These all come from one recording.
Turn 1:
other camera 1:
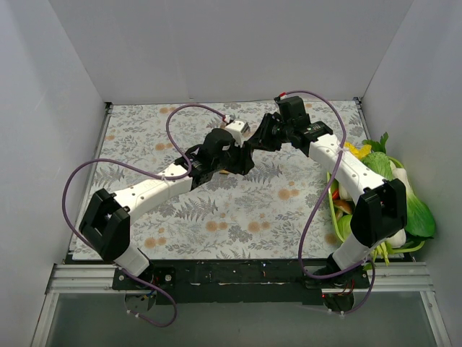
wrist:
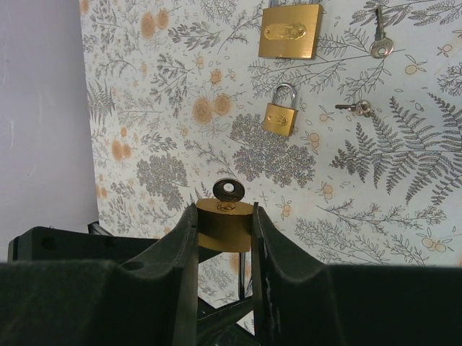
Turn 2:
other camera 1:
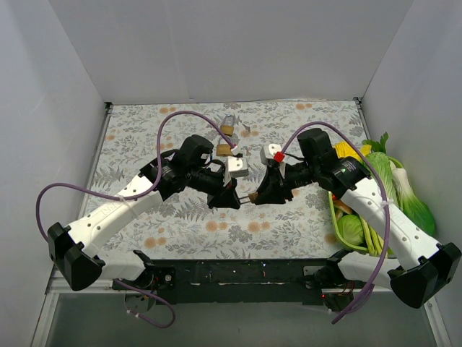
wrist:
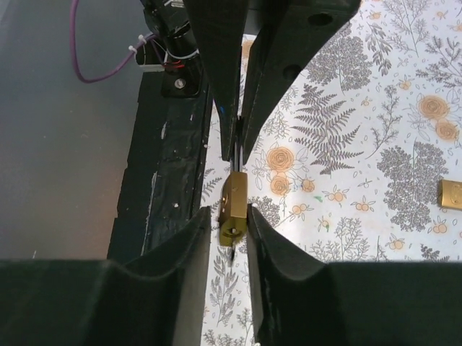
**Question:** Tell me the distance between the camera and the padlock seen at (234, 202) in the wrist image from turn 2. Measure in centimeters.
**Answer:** 12.9cm

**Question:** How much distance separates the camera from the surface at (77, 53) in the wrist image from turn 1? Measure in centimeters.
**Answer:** 65.2cm

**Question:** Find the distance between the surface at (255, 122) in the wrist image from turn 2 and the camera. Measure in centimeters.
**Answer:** 15.3cm

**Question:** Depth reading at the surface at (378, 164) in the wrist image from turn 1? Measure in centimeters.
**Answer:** 27.9cm

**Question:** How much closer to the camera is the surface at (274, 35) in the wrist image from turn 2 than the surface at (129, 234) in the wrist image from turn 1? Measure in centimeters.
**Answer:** 54.4cm

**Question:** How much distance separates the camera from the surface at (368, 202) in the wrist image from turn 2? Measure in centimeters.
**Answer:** 38.5cm

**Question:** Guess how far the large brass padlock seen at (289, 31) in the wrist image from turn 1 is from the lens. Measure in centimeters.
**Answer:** 29.2cm

